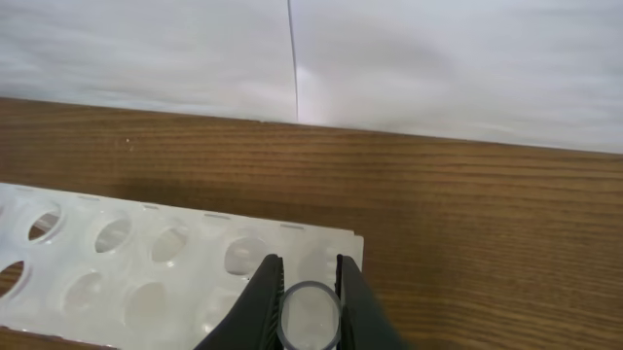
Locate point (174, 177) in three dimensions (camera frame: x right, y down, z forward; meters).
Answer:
(-0.112, -0.001, 0.258)

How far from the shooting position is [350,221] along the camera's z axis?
23.4 centimetres

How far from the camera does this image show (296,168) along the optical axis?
0.26m

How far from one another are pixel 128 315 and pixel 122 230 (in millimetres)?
34

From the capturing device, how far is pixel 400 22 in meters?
0.20

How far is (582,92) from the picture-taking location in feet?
0.73

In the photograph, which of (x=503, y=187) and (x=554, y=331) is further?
(x=503, y=187)

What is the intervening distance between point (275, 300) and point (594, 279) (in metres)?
0.23

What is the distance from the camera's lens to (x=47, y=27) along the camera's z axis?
0.802 ft

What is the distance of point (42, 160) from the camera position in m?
0.27

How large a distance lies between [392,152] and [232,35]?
0.15m

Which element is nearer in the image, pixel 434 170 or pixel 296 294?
pixel 296 294

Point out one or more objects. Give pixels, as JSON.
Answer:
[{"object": "upright clear test tube", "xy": [311, 316]}]

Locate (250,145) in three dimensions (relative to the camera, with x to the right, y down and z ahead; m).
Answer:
(-0.053, -0.028, 0.274)

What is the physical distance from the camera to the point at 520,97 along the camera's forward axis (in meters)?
0.23

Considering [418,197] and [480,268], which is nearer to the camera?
[480,268]

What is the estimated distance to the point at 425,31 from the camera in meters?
0.20

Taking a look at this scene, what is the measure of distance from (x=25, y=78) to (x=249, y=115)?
0.712 feet
